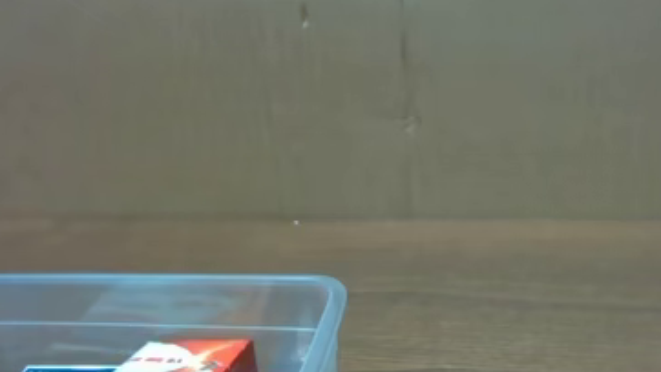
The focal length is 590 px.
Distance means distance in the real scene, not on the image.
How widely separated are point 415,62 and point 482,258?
0.205 metres

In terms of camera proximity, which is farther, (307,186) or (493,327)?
(307,186)

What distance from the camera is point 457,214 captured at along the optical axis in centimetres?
63.2

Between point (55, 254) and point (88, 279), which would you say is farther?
point (55, 254)

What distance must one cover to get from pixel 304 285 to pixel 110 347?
0.475ft

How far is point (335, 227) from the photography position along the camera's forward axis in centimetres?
64.6

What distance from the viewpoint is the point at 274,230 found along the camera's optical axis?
25.73 inches

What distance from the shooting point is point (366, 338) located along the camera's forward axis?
17.27 inches

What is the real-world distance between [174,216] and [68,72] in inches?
7.67

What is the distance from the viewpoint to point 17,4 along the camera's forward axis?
689 millimetres

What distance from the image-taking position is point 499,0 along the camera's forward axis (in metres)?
0.558

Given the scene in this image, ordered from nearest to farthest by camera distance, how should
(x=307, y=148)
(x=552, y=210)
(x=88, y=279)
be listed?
1. (x=88, y=279)
2. (x=552, y=210)
3. (x=307, y=148)

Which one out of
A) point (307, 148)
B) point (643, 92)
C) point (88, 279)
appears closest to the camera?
point (88, 279)

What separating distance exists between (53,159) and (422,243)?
0.458m

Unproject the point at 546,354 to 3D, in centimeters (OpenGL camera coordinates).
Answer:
(15.0, -11.7, -39.1)

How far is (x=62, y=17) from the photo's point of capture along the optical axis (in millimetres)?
680

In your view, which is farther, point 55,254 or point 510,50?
point 55,254

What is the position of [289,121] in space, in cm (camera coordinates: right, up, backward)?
(-4.2, 6.8, -65.0)

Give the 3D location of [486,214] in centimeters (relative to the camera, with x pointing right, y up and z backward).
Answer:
(16.8, -3.0, -62.4)

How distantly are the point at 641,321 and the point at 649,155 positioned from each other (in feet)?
0.704

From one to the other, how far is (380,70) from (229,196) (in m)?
0.230

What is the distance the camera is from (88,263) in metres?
0.629

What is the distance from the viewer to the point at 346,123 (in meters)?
0.634
